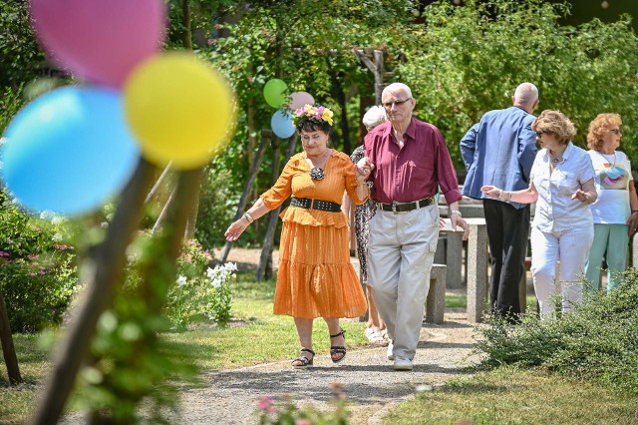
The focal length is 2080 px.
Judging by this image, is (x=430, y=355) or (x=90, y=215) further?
(x=430, y=355)

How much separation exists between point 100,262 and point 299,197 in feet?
32.9

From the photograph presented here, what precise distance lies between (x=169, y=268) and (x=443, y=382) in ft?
27.1

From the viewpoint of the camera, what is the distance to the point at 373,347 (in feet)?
54.2

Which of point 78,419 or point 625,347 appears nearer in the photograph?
point 78,419

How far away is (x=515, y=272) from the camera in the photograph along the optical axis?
681 inches

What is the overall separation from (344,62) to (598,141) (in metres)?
9.30

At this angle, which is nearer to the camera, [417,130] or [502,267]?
[417,130]

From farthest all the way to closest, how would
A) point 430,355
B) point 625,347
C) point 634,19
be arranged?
point 634,19
point 430,355
point 625,347

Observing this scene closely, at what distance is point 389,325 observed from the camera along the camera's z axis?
577 inches

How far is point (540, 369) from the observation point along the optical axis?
13002 millimetres

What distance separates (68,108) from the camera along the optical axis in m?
4.47

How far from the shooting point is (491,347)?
13.7m

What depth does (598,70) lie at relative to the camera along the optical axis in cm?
2717

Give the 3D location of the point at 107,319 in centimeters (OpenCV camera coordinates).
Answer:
(-48, 24, 472)

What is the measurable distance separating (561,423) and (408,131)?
4.27 metres

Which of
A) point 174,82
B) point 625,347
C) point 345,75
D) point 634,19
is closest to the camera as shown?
point 174,82

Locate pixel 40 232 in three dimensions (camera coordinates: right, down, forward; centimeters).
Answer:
(-234, 17, 1749)

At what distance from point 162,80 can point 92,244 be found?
561 mm

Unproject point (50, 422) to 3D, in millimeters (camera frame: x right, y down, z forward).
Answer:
(-582, 454, 4512)

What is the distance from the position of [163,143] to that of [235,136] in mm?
27389

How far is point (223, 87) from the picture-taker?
14.6ft

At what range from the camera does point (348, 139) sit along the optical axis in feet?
107
